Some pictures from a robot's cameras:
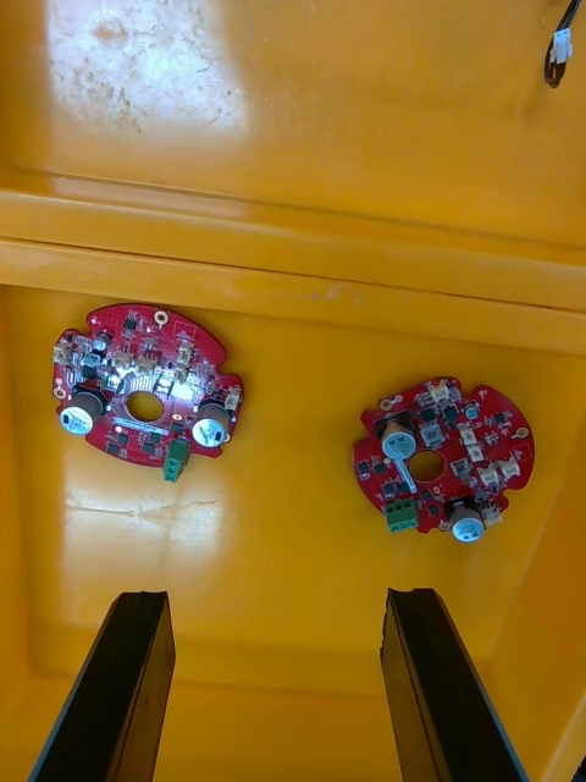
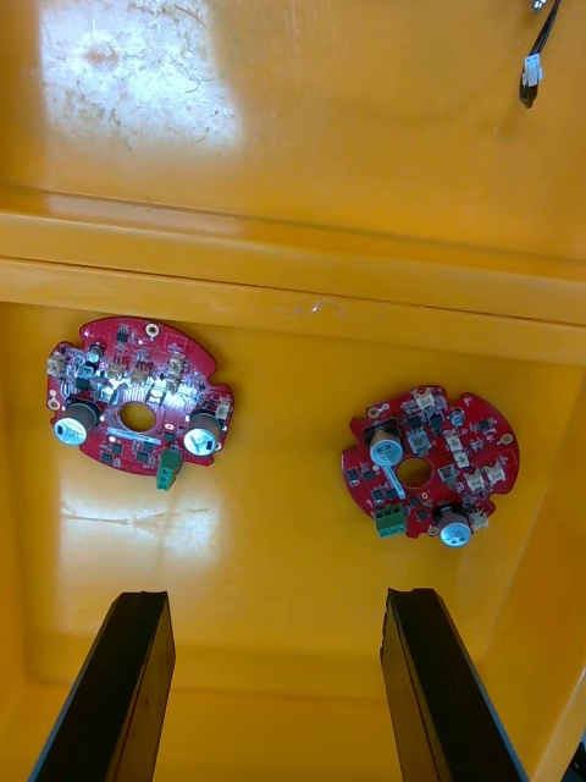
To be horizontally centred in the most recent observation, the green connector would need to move right.
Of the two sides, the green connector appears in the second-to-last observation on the right.
